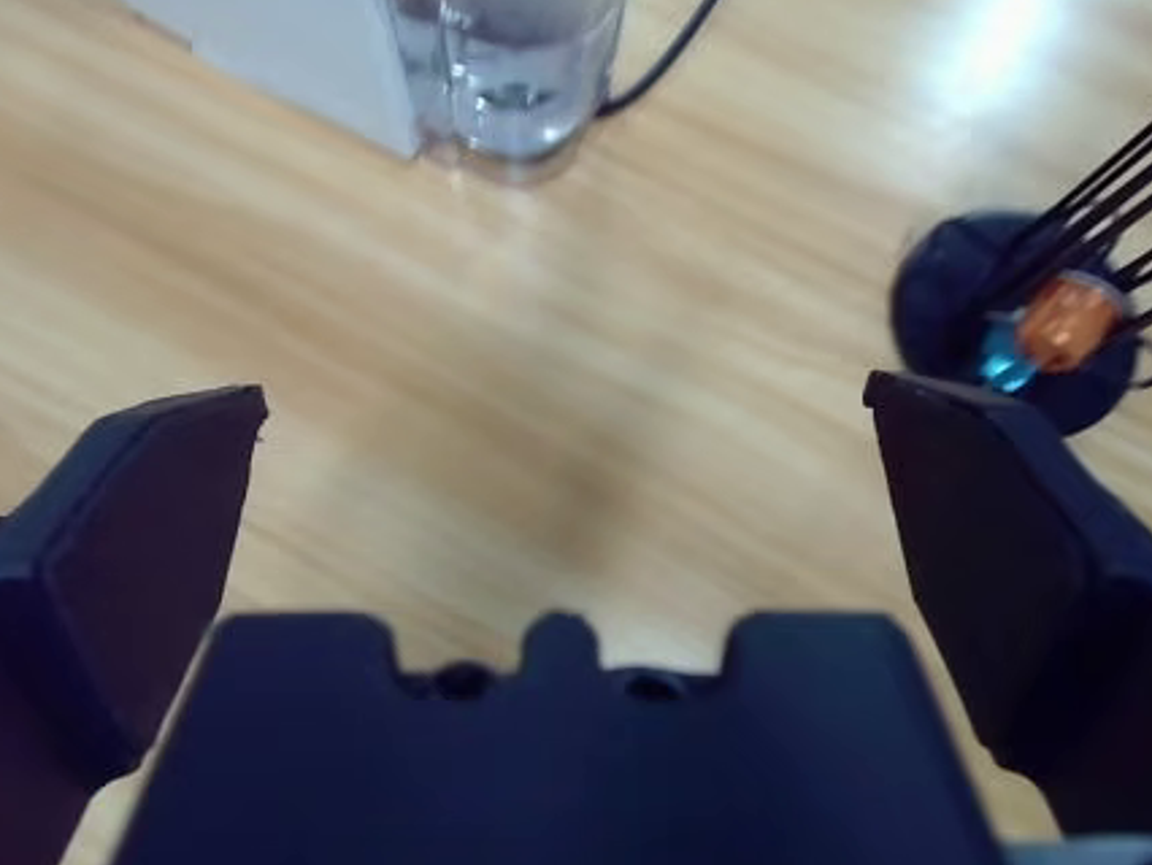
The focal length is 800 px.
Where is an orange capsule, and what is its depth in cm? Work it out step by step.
Pixel: (1074, 309)
Edges: (1040, 292), (1097, 349)
Apparent size = √((1097 - 1040)² + (349 - 292)²) = 81 px
Real size ≈ 3.0 cm
Distance from the camera = focal length · real size / apparent size = 800 · 3.0 / 81 = 29.6 cm
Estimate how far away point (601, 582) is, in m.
0.336
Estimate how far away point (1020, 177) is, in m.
0.388
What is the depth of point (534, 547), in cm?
33.9
